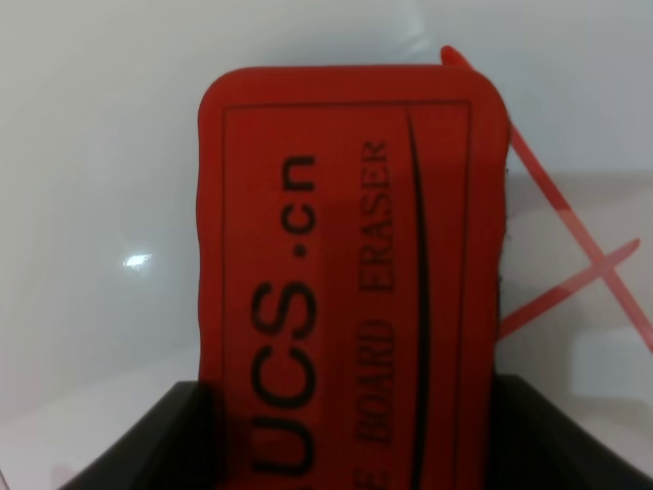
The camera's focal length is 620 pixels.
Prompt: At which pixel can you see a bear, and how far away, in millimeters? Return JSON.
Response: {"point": null, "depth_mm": null}

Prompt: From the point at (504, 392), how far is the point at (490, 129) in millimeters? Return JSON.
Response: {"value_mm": 42}

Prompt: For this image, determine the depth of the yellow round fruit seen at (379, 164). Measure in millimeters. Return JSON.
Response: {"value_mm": null}

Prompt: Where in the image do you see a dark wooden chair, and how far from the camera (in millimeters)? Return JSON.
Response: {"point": null, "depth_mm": null}

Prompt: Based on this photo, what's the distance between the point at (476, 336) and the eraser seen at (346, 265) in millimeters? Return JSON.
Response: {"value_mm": 24}

